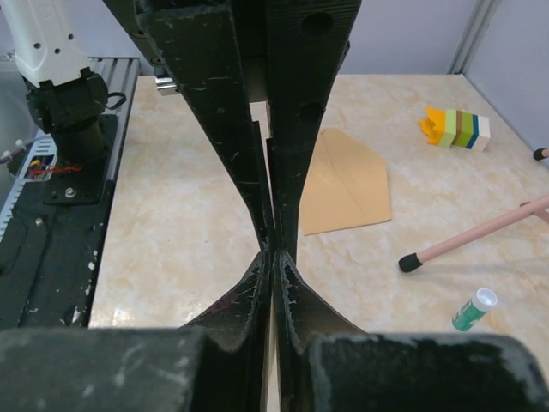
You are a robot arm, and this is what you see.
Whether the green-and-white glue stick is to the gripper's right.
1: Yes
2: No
1
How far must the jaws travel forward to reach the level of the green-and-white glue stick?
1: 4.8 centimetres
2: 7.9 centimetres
2
